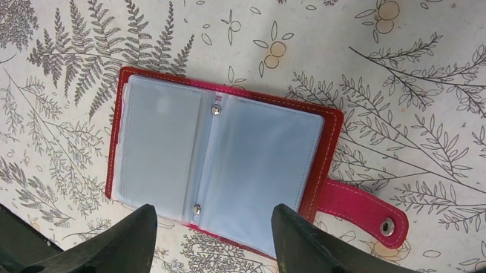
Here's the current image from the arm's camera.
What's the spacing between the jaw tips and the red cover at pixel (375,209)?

I estimate 95 mm.

